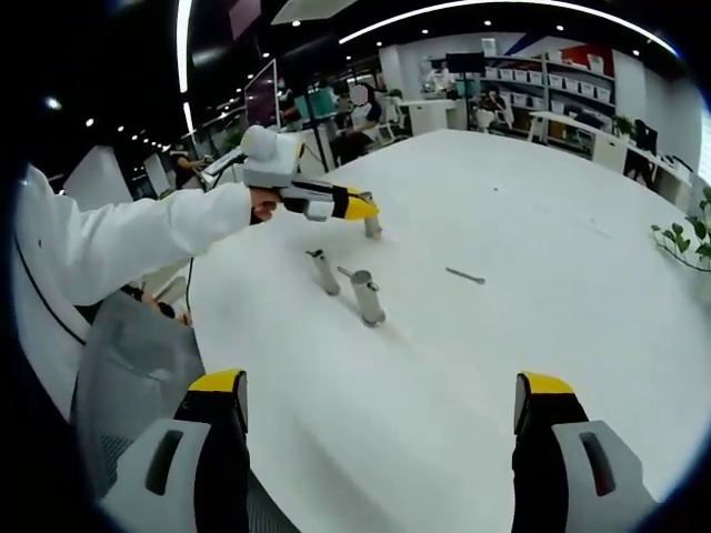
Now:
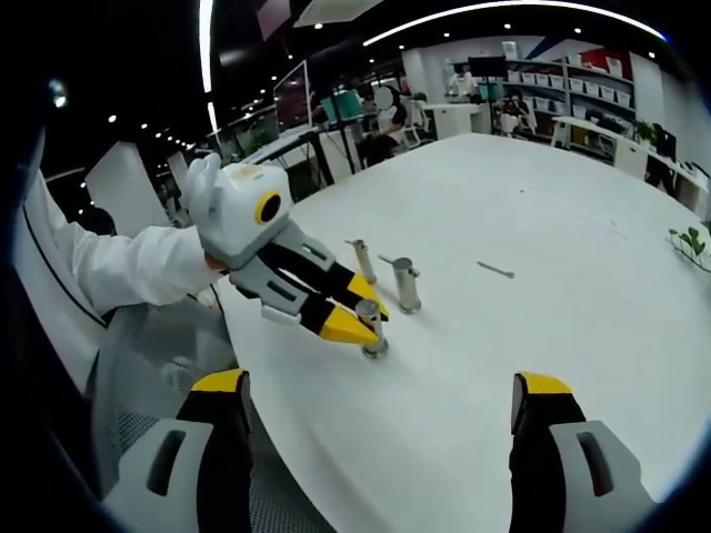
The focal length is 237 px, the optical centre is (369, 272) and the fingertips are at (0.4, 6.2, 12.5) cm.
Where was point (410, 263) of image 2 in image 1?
[369, 277]
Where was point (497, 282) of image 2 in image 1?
[468, 289]
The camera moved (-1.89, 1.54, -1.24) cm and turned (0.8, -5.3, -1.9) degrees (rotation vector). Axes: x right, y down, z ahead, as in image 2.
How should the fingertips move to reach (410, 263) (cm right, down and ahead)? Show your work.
Match in image 1: (369, 277)
Lens distortion: small
With the camera's turn undone = (369, 277) rotated by (-0.8, 5.3, 1.9) degrees = (391, 281)
Shift in x = 391 - 410 = -19 px
Pixels from centre = 391 - 369 = 22 px
Depth = (focal length * move right - pixels from centre * move ahead) / shift = (237 * (-1.89) - 22 * (-1.24)) / (-19) = (-447.93 - (-27.28)) / (-19) = -420.65 / (-19) = 22.1 cm
Right of the camera = (x - centre x) * depth / focal length = (410 - 369) * 22.1 / 237 = 3.8 cm
Down from the camera = (y - centre y) * depth / focal length = (263 - 272) * 22.1 / 237 = -0.8 cm
From the fingertips = (right, down, depth) - fingertips = (3.8, -0.8, 22.1) - (0.4, 6.2, 12.5) = (3.4, -7.0, 9.6) cm
Between the fingers? no
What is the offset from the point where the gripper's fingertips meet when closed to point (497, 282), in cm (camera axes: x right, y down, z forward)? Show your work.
Match in image 1: (468, 289)
Lens distortion: significant, but it mostly cancels in the depth
With the camera's turn undone = (468, 289) rotated by (-0.8, 5.3, 1.9) degrees = (494, 297)
Shift in y = 297 - 282 = 15 px
Pixels from centre = 297 - 272 = 25 px
Depth = (focal length * move down - pixels from centre * move ahead) / shift = (237 * 1.54 - 25 * (-1.24)) / 15 = (364.98 - (-31)) / 15 = 395.98 / 15 = 26.4 cm
Right of the camera ≈ 15.9 cm
Down from the camera ≈ 1.2 cm
From the fingertips = (right, down, depth) - fingertips = (15.9, 1.2, 26.4) - (0.4, 6.2, 12.5) = (15.5, -5.0, 13.9) cm
Between the fingers? no
